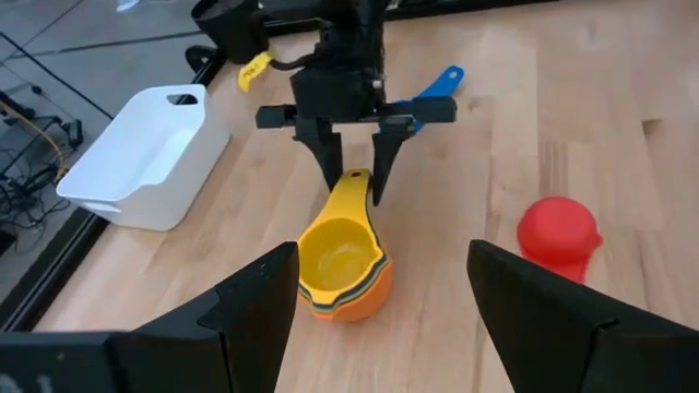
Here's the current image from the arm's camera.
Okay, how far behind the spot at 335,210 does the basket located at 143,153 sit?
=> 20.7 centimeters
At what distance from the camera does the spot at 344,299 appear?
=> 26.7 centimeters
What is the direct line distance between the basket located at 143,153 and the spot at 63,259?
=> 17.3 centimeters
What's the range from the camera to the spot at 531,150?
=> 36.9 centimeters
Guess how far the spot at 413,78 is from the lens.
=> 49.4 centimeters
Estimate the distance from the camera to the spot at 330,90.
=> 26.4 centimeters
